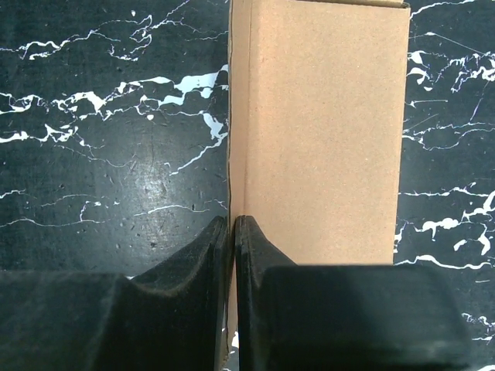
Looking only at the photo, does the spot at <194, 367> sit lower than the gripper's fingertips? Yes
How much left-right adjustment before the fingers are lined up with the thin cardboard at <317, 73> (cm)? Right 4.7 cm
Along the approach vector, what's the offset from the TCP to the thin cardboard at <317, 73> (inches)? Approximately 2.8 in
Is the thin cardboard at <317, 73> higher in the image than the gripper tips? Yes
